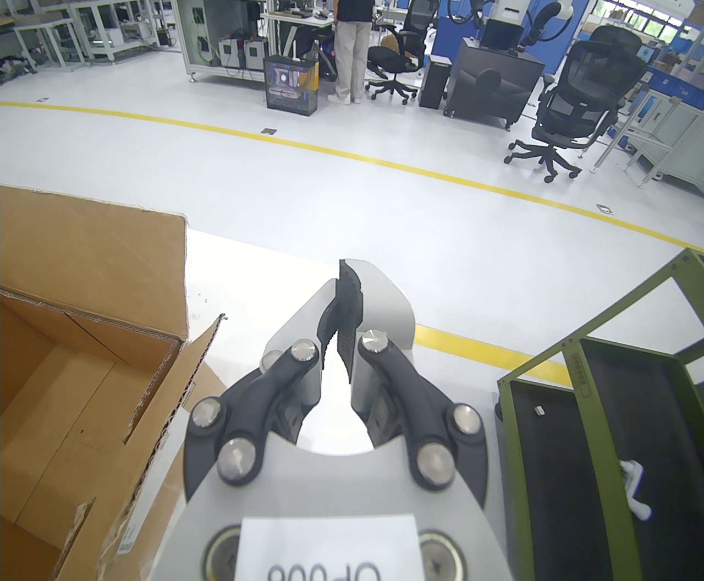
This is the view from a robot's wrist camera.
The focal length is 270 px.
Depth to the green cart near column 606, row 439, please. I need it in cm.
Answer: It's roughly 49.7 cm from the lens.
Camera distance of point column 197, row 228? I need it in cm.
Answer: 144.8 cm or so.
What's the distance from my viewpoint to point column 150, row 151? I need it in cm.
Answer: 193.1 cm, roughly.
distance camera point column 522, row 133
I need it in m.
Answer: It's 2.860 m away.
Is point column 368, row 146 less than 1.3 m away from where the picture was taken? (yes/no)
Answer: No
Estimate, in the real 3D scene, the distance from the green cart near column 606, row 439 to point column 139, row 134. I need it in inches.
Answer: Somewhere around 123.8 in.
